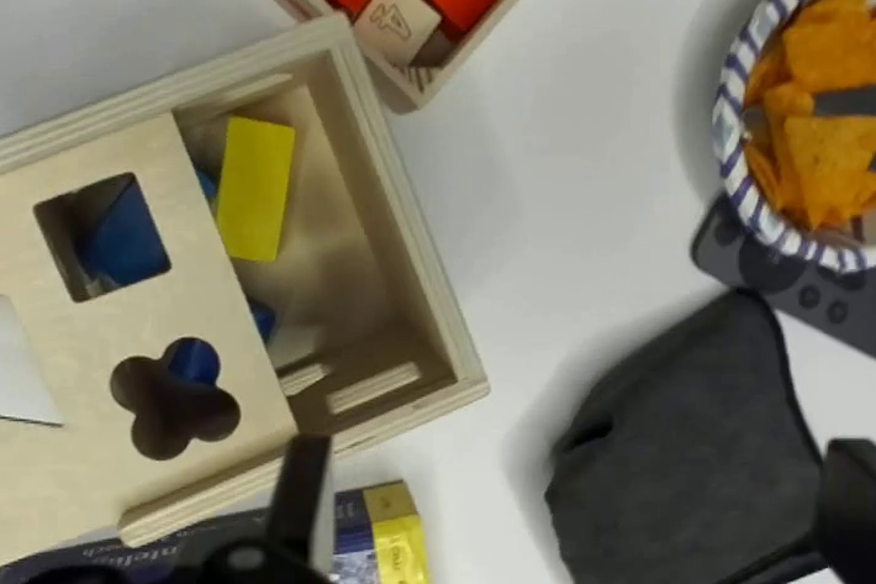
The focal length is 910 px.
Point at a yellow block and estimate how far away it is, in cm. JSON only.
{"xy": [253, 188], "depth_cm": 39.2}
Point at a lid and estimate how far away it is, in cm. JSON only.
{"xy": [85, 331], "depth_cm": 30.8}
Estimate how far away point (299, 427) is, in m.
0.346
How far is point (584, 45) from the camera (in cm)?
44.6
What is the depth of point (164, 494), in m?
0.323
